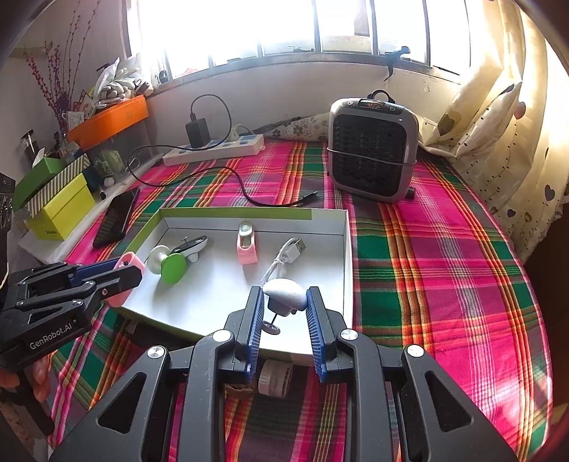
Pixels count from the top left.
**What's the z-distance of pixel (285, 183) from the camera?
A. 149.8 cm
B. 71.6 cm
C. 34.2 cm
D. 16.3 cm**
C

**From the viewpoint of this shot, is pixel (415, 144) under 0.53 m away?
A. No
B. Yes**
B

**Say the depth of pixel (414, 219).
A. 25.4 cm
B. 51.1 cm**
A

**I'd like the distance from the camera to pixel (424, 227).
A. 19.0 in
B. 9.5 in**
B

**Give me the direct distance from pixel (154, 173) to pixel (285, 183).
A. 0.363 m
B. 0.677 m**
A

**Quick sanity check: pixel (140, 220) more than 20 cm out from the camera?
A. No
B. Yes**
B

